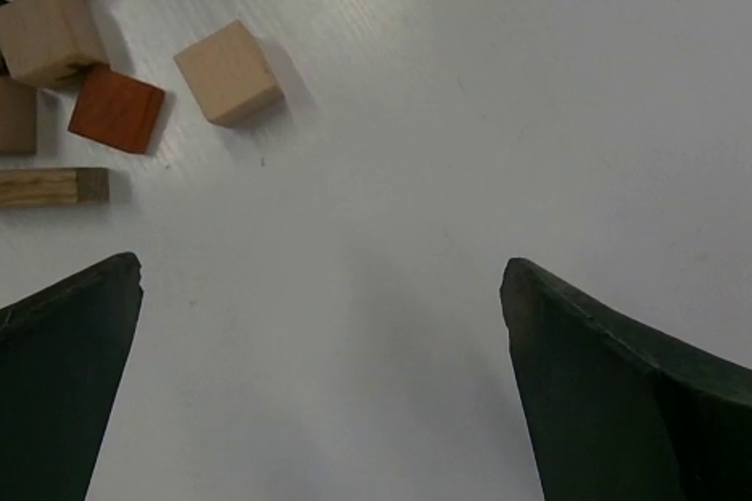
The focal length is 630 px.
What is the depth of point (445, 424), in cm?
27.2
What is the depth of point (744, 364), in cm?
26.6
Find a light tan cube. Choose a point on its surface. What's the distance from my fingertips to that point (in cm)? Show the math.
Where the fingertips would meet: at (318, 270), depth ≈ 14.9 cm
Light tan cube: at (226, 73), depth ≈ 24.2 cm
Forward = object depth - fingertip depth = 24.2 - 14.9 = 9.3 cm
Right of the fingertips ≈ -3.9 cm
Down from the fingertips ≈ -6.4 cm
Total distance = √(forward² + right² + down²) = √(9.3² + (-3.9)² + (-6.4)²) = 11.9 cm
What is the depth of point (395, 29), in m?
0.267
